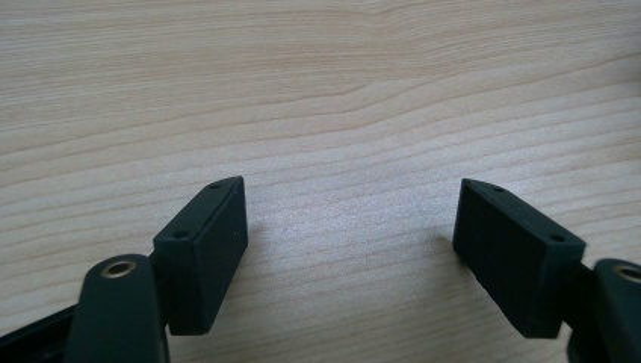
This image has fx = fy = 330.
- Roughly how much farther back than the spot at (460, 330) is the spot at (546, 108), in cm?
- 4.1 cm.
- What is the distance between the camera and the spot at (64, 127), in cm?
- 13.0 cm.
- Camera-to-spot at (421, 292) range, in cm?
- 10.1 cm.
